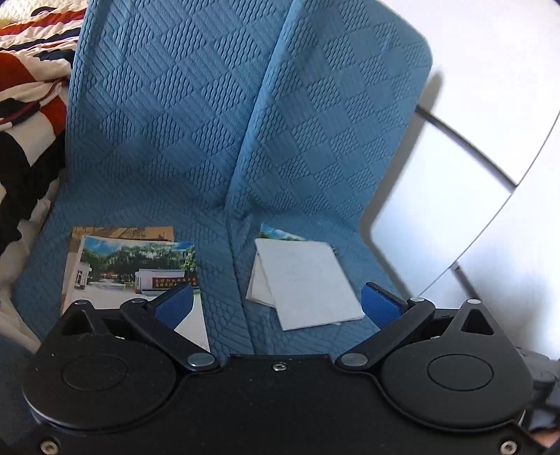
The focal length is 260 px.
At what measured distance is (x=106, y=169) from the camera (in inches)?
16.71

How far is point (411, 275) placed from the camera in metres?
0.64

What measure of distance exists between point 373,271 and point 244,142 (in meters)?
0.41

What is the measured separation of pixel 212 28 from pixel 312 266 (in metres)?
0.48

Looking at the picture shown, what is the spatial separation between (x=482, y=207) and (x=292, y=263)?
0.45 m

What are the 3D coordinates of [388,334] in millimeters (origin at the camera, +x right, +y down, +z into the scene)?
(32, 34, 70)

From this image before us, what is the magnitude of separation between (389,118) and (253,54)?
12.68 inches

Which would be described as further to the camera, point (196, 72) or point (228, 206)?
point (228, 206)

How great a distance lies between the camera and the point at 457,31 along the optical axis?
433 millimetres

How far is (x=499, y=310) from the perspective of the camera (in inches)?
16.16

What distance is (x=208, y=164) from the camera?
48.8 centimetres

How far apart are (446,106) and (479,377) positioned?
692mm

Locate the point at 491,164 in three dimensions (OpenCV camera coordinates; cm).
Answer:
(46.8, -12.8, 44.3)

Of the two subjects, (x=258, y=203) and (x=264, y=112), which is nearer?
(x=264, y=112)

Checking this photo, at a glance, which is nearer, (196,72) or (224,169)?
(196,72)

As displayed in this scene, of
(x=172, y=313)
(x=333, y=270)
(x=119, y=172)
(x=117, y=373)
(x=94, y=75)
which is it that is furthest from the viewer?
(x=333, y=270)

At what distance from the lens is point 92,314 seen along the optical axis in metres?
0.07

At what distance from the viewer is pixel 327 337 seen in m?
0.40

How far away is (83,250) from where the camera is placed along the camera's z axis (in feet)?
0.97

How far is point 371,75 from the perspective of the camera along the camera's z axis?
0.44 meters

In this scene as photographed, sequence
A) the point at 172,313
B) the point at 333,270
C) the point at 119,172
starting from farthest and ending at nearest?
the point at 333,270
the point at 119,172
the point at 172,313

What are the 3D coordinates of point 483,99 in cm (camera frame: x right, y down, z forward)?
(46.9, -28.5, 43.3)

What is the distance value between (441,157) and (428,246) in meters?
0.23
